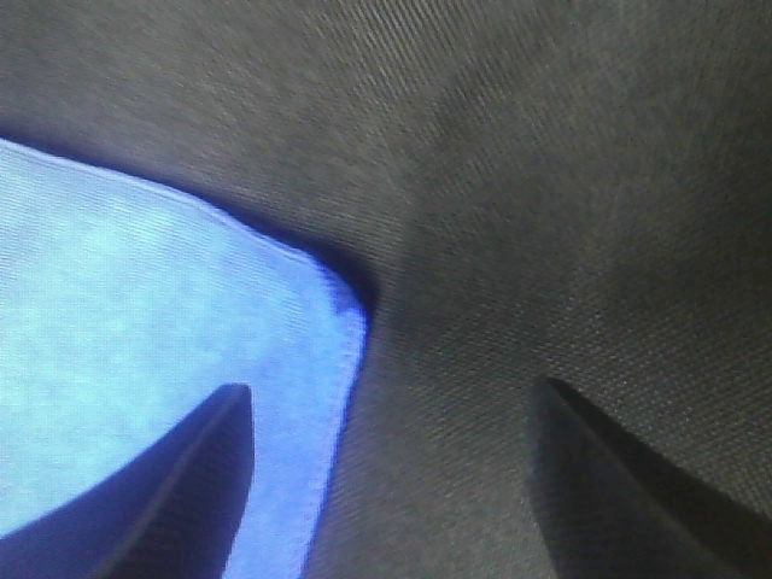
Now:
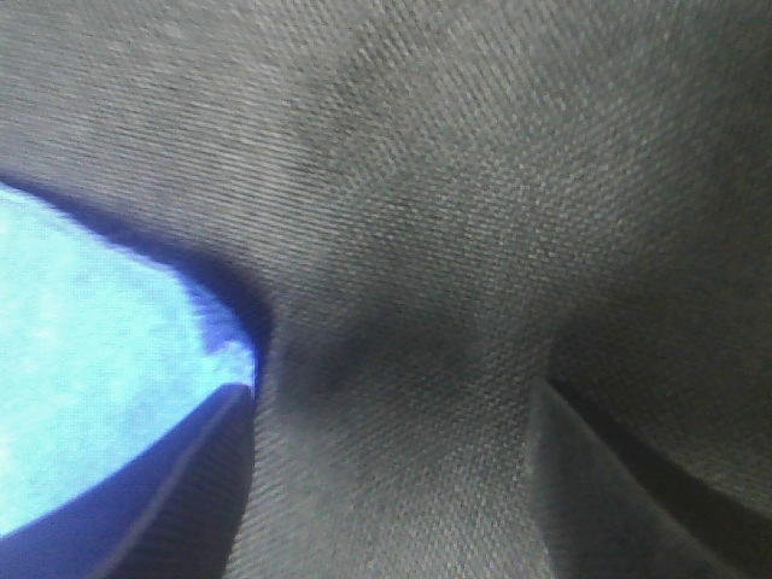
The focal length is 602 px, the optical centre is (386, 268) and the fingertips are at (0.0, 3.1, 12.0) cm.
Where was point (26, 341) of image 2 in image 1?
[181, 309]
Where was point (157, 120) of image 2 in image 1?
[292, 138]
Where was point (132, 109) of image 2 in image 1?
[273, 129]
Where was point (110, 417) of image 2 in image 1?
[245, 370]
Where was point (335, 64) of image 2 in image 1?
[437, 98]
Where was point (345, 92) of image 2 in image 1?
[443, 119]
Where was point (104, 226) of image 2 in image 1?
[248, 220]
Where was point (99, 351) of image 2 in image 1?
[239, 318]
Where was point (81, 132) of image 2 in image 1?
[232, 147]
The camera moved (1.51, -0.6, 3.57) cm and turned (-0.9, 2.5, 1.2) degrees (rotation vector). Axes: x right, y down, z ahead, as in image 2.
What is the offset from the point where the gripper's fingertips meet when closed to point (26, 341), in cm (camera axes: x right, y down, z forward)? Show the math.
Same point in image 1: (181, 309)
Lens distortion: small
With the camera's turn undone = (181, 309) rotated by (0.9, -2.5, -1.2) degrees = (152, 305)
Shift in x = 152 − 26 = 126 px
Pixels from centre = 152 − 386 = -234 px
Depth = (focal length × move right − pixels from centre × move ahead) / shift = (602 × 1.51 − (-234) × 3.57) / 126 = (909.02 − (-835.38)) / 126 = 1744.4 / 126 = 13.8 cm
Right of the camera ≈ -8.1 cm
Down from the camera ≈ 1.7 cm
Offset = (right, down, depth) − fingertips = (-8.1, 1.7, 13.8) − (0.0, 3.1, 12.0) = (-8.1, -1.4, 1.8) cm
If I closed now, would that point be between the fingertips? no
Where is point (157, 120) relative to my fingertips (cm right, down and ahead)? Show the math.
Same point in image 1: (292, 138)
Lens distortion: small
With the camera's turn undone = (292, 138) rotated by (0.9, -2.5, -1.2) degrees = (262, 129)
Shift in x = 262 − 157 = 105 px
Pixels from centre = 262 − 386 = -124 px
Depth = (focal length × move right − pixels from centre × move ahead) / shift = (602 × 1.51 − (-124) × 3.57) / 105 = (909.02 − (-442.68)) / 105 = 1351.7 / 105 = 12.9 cm
Right of the camera = (x − centre x) × depth / focal length = (157 − 386) × 12.9 / 602 = -4.9 cm
Down from the camera = (y − centre y) × depth / focal length = (120 − 268) × 12.9 / 602 = -3.2 cm
Offset = (right, down, depth) − fingertips = (-4.9, -3.2, 12.9) − (0.0, 3.1, 12.0) = (-4.9, -6.3, 0.9) cm
If I closed now, would that point be between the fingertips? no
